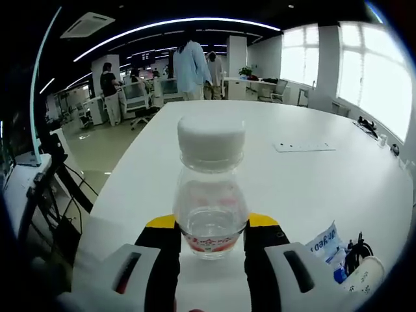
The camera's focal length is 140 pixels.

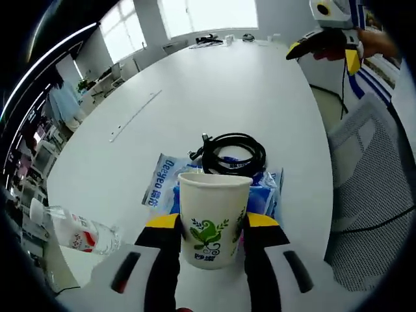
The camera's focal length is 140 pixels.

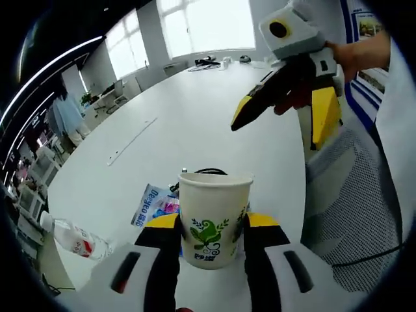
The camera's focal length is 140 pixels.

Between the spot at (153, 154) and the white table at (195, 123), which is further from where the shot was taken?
The white table at (195, 123).
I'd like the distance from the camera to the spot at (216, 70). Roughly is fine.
About 1.1 m.
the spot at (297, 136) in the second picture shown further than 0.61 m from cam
No.
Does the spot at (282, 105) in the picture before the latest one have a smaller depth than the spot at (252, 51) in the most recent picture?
Yes.
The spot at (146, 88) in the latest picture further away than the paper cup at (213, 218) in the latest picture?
Yes.
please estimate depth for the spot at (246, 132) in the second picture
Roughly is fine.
About 0.3 m.
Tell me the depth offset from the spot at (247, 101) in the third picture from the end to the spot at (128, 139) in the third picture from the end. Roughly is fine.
About 1.2 m.
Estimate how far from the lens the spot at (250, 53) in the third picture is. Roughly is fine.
About 1.8 m.
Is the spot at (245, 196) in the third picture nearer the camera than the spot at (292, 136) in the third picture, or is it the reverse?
The spot at (245, 196) in the third picture.
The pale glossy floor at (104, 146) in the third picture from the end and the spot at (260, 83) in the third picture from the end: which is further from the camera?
The spot at (260, 83) in the third picture from the end.
